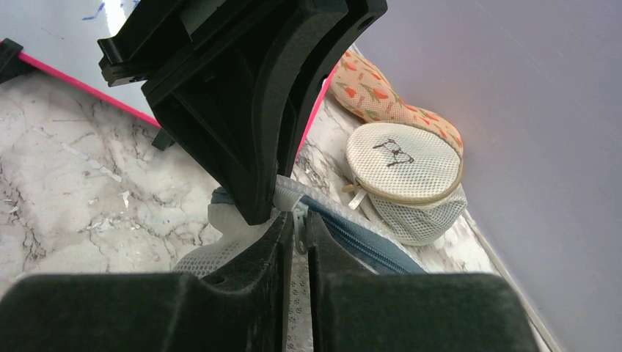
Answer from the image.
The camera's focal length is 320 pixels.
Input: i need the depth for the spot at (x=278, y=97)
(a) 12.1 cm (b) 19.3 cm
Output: (a) 12.1 cm
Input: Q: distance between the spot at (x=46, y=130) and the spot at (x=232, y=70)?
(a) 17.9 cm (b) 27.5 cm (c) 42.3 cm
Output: (b) 27.5 cm
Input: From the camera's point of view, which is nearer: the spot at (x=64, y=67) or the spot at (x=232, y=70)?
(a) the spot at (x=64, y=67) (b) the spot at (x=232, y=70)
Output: (b) the spot at (x=232, y=70)
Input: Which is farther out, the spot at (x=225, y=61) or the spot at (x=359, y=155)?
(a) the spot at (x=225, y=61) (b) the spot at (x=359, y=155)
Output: (b) the spot at (x=359, y=155)
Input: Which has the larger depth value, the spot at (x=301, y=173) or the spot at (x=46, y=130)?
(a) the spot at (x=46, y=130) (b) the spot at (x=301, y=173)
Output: (b) the spot at (x=301, y=173)
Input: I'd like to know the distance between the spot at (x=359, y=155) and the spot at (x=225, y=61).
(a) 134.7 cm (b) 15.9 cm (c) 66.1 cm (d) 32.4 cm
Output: (d) 32.4 cm
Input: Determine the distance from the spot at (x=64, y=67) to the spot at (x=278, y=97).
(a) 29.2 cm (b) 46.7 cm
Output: (a) 29.2 cm
